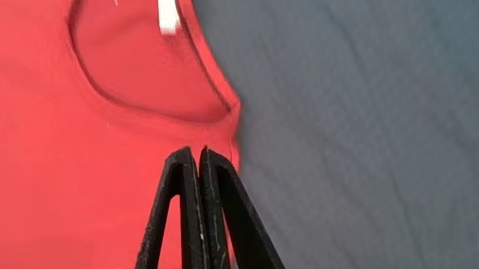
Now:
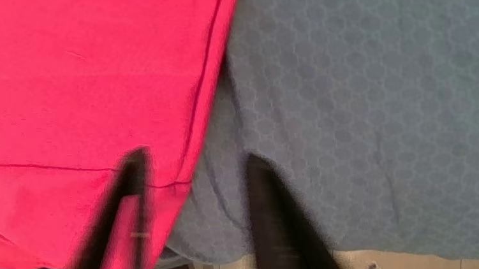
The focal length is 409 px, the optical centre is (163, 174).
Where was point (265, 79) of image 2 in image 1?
[261, 210]
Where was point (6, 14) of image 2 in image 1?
[118, 194]
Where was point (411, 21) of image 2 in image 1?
[331, 172]
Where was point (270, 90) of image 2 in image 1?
[266, 215]
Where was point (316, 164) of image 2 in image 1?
[302, 250]
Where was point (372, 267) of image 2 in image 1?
out of view
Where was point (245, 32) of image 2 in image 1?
[246, 188]
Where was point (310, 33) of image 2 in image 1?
[280, 184]
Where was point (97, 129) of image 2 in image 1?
[174, 249]
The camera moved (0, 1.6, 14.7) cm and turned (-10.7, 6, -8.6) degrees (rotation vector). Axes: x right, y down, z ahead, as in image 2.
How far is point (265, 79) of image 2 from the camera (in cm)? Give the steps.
Same point in image 1: (261, 210)
Lens distortion: small
With the camera's turn undone = (261, 210) rotated by (10.7, -6, 8.6) degrees = (216, 144)
Parallax in y = 144 - 79 = 65 px
Pixels from centre = 144 - 174 = -30 px
Depth = (focal length * move down - pixels from centre * move ahead) / parallax = (409 * 1.6 - (-30) * 14.7) / 65 = (654.4 - (-441)) / 65 = 1095.4 / 65 = 16.9 cm
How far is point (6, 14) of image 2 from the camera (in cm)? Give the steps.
Same point in image 1: (118, 194)
Lens distortion: small
With the camera's turn undone = (118, 194) rotated by (10.7, -6, 8.6) degrees = (77, 107)
Parallax in y = 107 - 14 = 93 px
Pixels from centre = 107 - 174 = -67 px
Depth = (focal length * move down - pixels from centre * move ahead) / parallax = (409 * 1.6 - (-67) * 14.7) / 93 = (654.4 - (-984.9)) / 93 = 1639.3 / 93 = 17.6 cm
